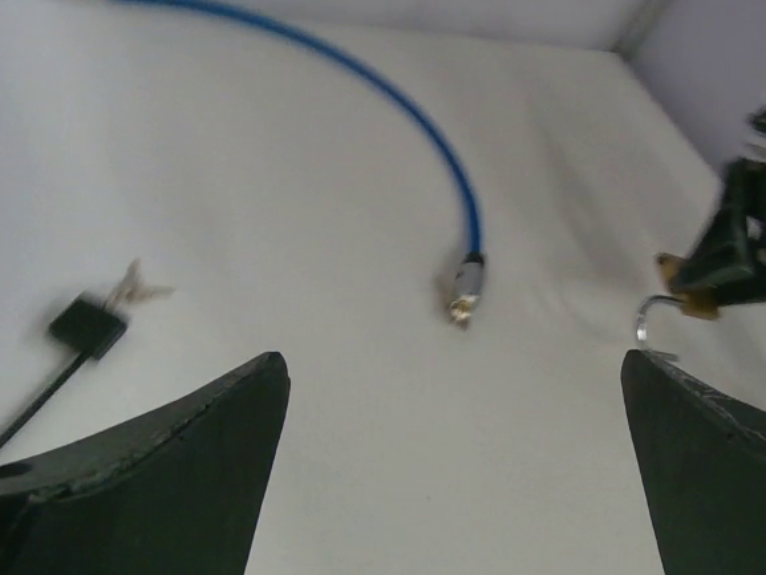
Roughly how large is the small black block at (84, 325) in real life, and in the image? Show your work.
True size ≈ 3.5 cm
Opposite edges: (65, 311), (112, 345)
Apparent size = sqrt((112 - 65)^2 + (345 - 311)^2) = 58 px
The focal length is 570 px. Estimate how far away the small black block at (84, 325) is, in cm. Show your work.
Depth = focal length * true size / apparent size = 570 * 3.5 / 58 = 34.4 cm
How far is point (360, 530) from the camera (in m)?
0.361
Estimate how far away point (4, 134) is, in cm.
42.1
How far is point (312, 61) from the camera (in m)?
0.613
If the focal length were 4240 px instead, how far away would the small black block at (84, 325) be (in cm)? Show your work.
Depth = focal length * true size / apparent size = 4240 * 3.5 / 58 = 255.9 cm
